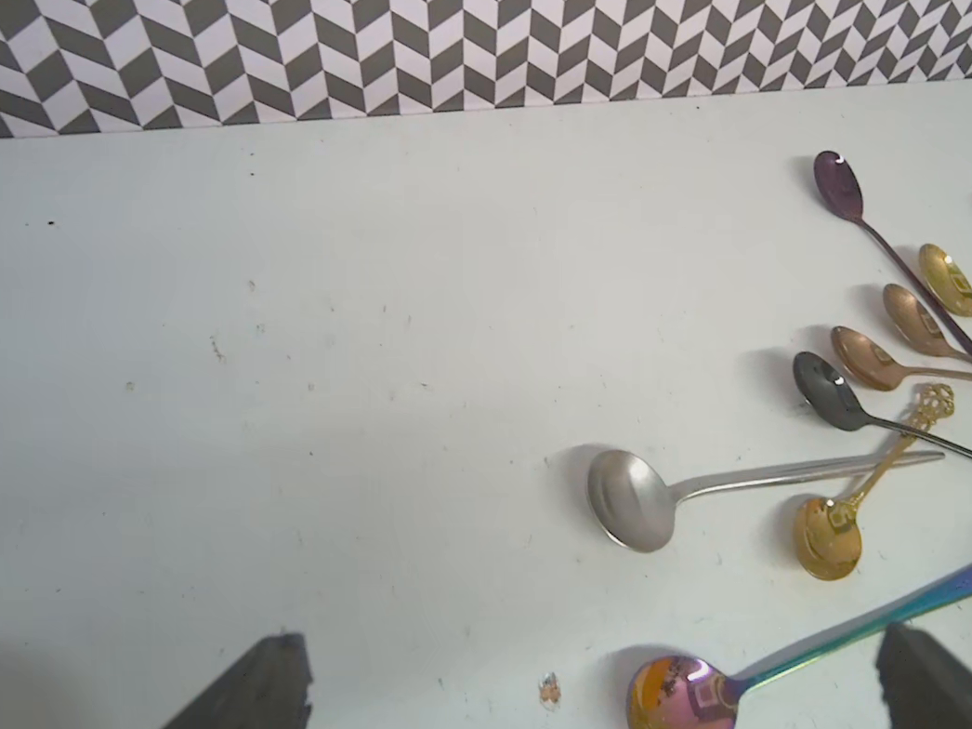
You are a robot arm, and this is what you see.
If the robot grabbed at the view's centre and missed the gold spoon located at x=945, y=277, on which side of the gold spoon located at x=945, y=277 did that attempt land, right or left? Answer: Left.
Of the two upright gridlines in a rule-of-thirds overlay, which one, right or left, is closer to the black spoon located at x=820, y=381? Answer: Right.
